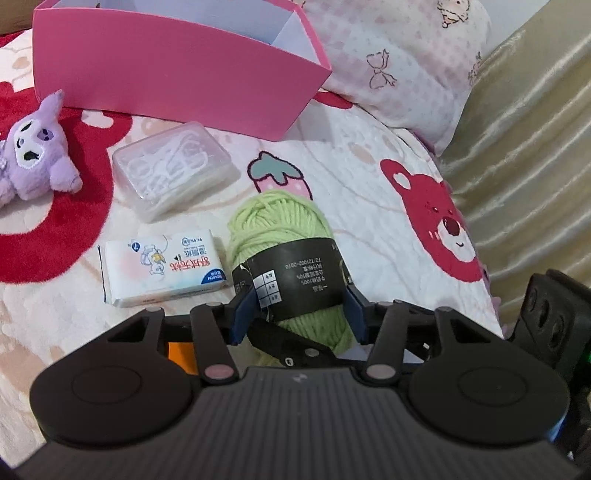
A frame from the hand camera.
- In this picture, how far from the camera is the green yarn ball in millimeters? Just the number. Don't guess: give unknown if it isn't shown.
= 170
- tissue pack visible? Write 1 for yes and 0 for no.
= 1
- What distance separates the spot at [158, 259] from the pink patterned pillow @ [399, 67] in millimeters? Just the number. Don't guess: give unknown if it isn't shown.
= 427
